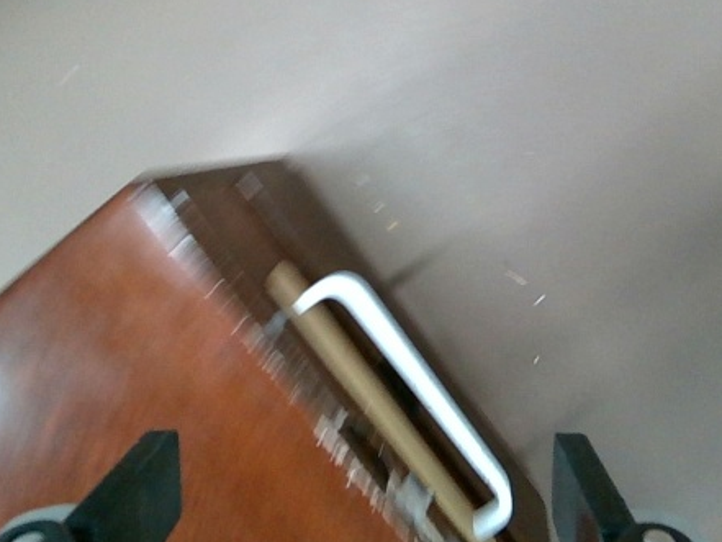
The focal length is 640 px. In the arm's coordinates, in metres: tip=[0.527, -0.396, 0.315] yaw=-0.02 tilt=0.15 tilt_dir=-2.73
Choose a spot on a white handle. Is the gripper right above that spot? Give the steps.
White handle: pixel (342, 287)
Spot straight below the gripper: (451, 225)
Error right in the image ≈ -0.047 m
Error up in the image ≈ -0.005 m
Image right, in the arm's axes = (cos(yaw), sin(yaw)) = (cos(-0.02), sin(-0.02)) = (1.000, -0.020)
Image up, in the arm's axes = (-sin(yaw), cos(yaw)) = (0.020, 1.000)
Move = error right × image right + error up × image up = -0.047 × (1.000, -0.020) + (-0.005) × (0.020, 1.000) = (-0.047, -0.004) m
New position = tip + move = (0.527, -0.396) + (-0.047, -0.004) = (0.480, -0.400) m
Distance to move = √((-0.047)² + (-0.004)²) = 0.047 m
Lined up (within 0.02 m)? 0.047 ≥ 0.02, so no
